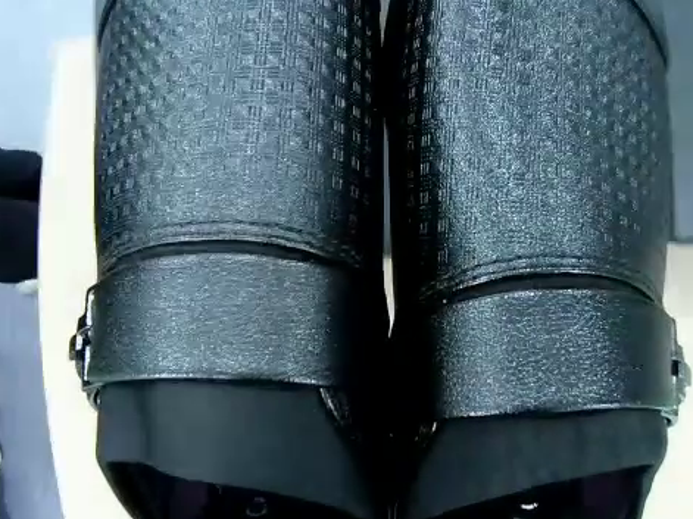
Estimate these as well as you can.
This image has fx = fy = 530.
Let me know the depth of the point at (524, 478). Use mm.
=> 94 mm
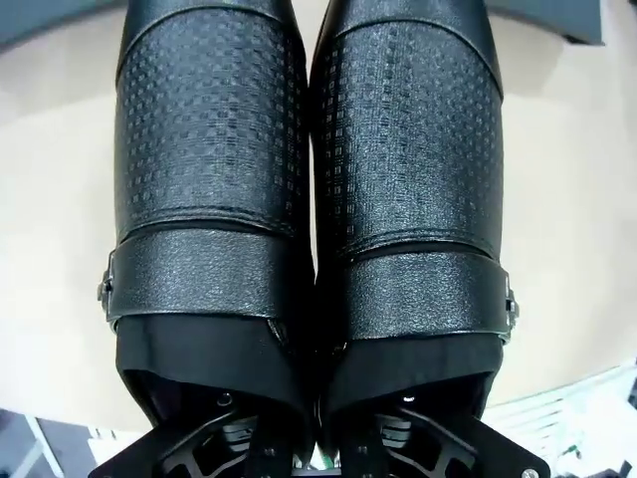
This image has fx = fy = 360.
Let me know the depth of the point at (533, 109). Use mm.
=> 286 mm
